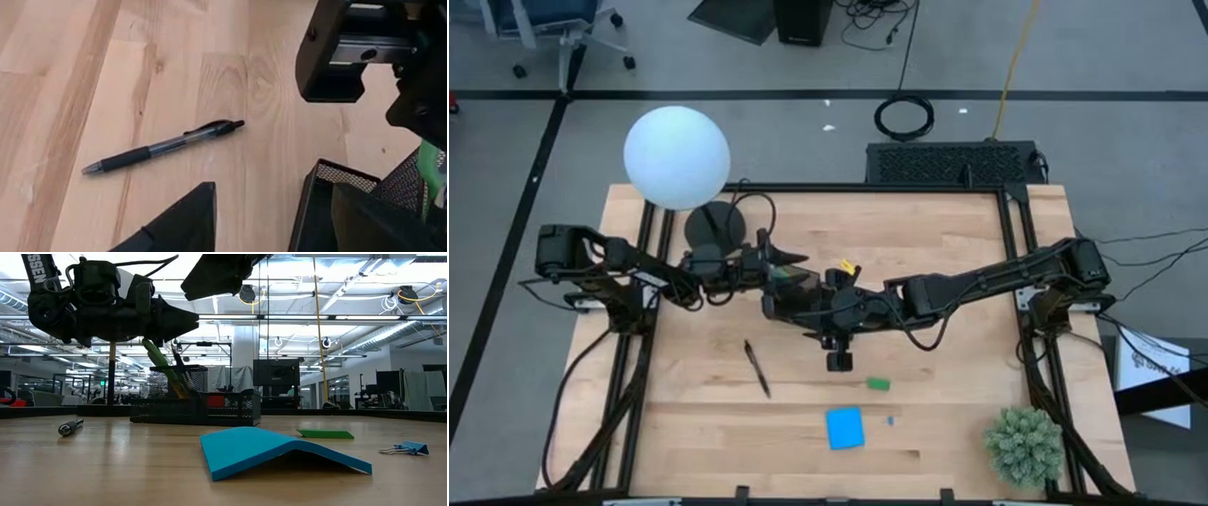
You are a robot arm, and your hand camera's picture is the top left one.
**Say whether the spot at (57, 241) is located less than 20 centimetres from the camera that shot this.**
No.

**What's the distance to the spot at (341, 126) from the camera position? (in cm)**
Roughly 35 centimetres.

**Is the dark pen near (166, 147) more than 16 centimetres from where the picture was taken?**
Yes.

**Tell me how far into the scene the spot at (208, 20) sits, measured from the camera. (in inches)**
Approximately 16 inches.

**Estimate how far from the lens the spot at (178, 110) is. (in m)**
Estimated at 0.34 metres.

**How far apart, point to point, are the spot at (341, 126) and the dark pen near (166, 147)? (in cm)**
Just about 17 centimetres.

